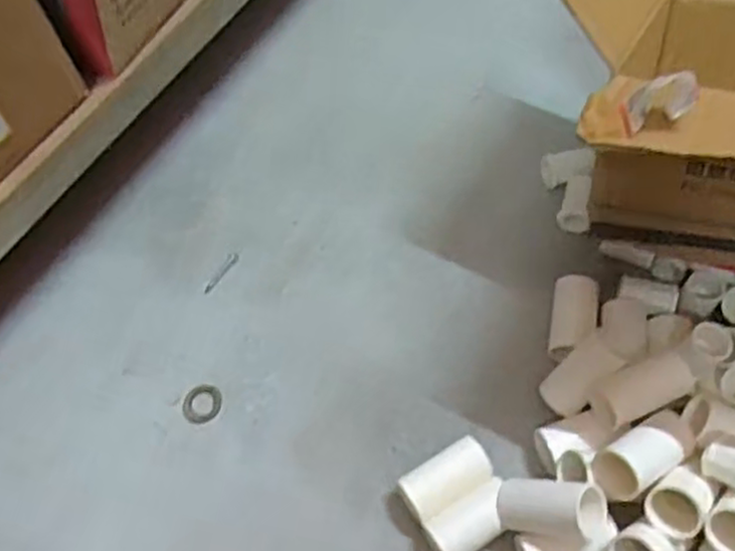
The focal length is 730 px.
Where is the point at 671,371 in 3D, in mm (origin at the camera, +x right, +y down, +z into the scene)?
(178, 56, 429)

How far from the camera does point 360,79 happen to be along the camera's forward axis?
61.4 centimetres

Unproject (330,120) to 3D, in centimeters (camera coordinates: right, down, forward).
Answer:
(-3.1, -12.8, 59.9)

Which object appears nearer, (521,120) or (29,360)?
(29,360)

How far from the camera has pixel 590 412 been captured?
1.469ft

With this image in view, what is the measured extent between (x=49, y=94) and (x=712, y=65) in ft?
1.464

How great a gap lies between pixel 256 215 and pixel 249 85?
0.437 ft

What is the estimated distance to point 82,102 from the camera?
0.468m

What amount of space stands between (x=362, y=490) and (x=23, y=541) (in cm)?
20.8

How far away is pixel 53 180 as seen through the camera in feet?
1.579

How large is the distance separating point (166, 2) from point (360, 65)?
0.602 ft

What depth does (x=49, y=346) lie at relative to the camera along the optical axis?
501 mm

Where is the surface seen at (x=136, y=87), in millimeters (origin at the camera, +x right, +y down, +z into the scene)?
(-158, -128, 499)

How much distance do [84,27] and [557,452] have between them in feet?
1.241

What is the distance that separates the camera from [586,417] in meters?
0.446

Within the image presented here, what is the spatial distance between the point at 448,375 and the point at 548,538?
0.117 meters

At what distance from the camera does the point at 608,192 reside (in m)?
0.441

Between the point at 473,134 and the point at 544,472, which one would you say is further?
the point at 473,134

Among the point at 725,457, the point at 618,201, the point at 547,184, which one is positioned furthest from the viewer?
the point at 547,184

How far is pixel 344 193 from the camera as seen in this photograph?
1.851 feet

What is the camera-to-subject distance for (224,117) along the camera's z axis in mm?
606

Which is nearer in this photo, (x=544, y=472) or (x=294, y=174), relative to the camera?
(x=544, y=472)

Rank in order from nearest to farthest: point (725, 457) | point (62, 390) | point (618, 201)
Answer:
point (725, 457)
point (618, 201)
point (62, 390)
